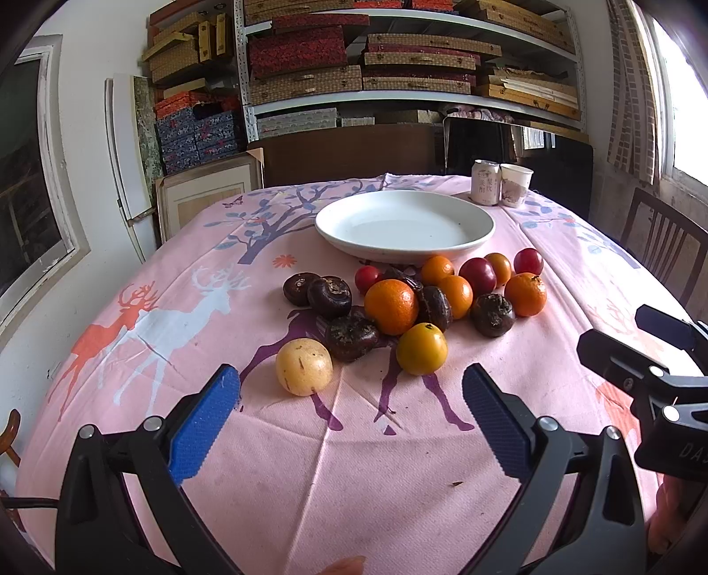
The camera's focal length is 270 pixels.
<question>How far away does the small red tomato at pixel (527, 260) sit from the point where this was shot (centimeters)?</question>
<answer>I'd say 26.4 centimeters.</answer>
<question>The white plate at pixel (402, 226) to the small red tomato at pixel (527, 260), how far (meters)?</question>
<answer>Approximately 0.198 meters.</answer>
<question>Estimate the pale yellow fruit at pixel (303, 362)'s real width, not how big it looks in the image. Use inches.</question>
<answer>Maybe 1.5 inches.</answer>
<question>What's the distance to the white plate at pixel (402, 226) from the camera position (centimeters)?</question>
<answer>Roughly 40.4 centimeters.</answer>
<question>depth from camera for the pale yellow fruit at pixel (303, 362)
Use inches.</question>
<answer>I'd say 6.9 inches.</answer>
